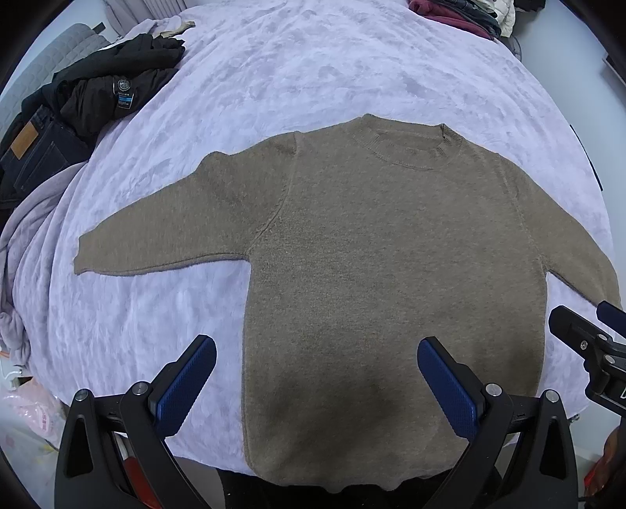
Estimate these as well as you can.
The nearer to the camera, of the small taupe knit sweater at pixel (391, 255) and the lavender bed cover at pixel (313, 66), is the small taupe knit sweater.
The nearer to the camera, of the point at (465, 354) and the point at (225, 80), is the point at (465, 354).
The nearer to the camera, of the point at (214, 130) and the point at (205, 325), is the point at (205, 325).
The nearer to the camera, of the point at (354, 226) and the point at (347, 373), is the point at (347, 373).
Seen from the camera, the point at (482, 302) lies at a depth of 24 cm.
